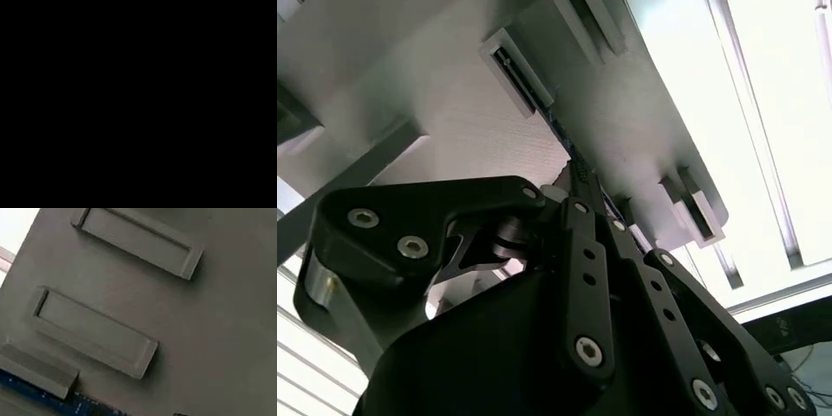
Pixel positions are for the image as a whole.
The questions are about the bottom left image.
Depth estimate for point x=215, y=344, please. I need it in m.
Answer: 0.197 m
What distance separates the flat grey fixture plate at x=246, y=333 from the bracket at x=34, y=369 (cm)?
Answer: 9.5 cm
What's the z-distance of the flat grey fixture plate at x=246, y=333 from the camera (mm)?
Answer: 197 mm
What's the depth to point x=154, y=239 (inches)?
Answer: 7.3 in
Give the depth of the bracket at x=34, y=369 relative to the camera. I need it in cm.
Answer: 17.7 cm
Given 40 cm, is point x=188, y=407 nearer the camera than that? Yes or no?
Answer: yes
